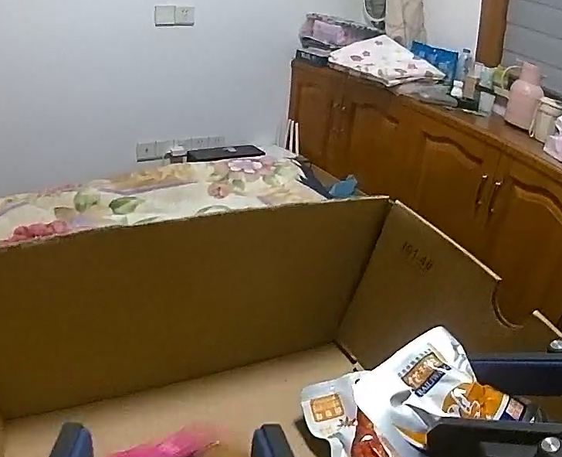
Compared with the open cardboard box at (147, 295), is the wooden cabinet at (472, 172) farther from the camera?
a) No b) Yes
b
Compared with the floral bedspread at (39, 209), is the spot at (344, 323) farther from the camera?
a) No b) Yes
a
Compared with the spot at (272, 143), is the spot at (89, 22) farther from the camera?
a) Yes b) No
b
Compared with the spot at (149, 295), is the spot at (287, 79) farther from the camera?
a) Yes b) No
a
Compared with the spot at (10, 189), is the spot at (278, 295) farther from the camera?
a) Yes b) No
b
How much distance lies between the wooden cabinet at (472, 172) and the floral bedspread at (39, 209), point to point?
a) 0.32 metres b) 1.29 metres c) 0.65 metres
b
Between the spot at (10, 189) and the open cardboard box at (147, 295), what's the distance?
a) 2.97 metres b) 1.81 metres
b
